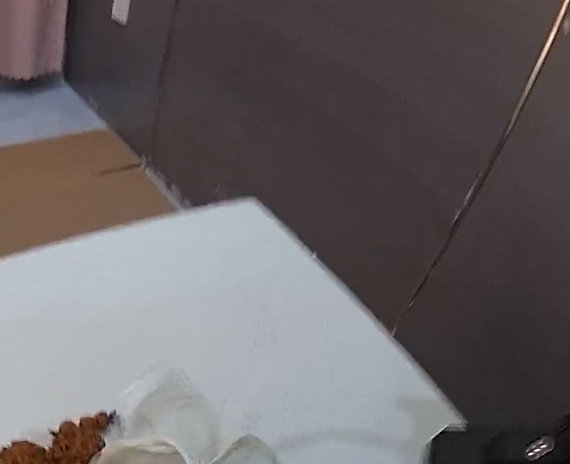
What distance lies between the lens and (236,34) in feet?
2.753

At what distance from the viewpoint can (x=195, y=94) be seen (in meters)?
0.964

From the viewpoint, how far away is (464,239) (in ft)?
1.902

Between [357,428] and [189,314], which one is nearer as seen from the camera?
[357,428]

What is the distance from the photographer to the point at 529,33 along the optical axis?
0.470 meters

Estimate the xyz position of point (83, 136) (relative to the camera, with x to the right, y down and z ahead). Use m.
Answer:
(-0.526, -0.281, 1.239)

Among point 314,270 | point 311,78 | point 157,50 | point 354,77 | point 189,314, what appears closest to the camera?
point 189,314

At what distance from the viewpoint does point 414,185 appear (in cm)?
62.7

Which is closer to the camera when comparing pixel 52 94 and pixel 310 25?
pixel 310 25

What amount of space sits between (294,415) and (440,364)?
0.492 metres

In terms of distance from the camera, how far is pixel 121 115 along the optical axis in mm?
1234

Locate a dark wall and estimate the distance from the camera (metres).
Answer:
(355, 52), 0.661 metres

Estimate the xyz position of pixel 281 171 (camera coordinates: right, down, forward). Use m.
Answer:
(-0.005, -0.102, 0.820)

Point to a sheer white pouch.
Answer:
(164, 458)

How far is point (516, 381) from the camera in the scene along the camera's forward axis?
0.534 metres

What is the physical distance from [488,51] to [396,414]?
47.1cm

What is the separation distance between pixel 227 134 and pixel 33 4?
2.865ft

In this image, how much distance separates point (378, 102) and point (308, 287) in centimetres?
46.4

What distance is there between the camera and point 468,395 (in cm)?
58.9
